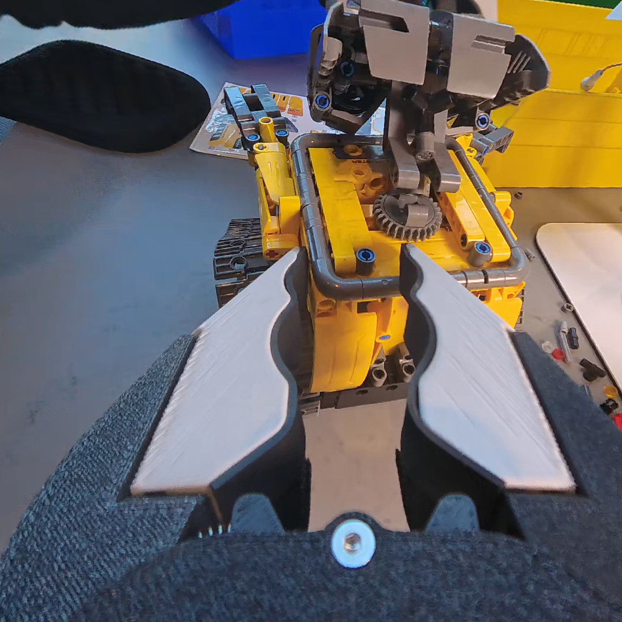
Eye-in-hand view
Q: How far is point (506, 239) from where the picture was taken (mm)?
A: Close to 148 mm.
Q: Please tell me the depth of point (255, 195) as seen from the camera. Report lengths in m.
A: 0.326 m from the camera.
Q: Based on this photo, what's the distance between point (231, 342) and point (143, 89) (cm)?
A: Best guess: 36.5 cm.
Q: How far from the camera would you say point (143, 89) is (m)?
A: Around 0.365 m.
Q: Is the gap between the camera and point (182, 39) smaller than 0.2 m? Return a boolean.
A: false
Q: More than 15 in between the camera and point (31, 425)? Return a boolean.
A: false
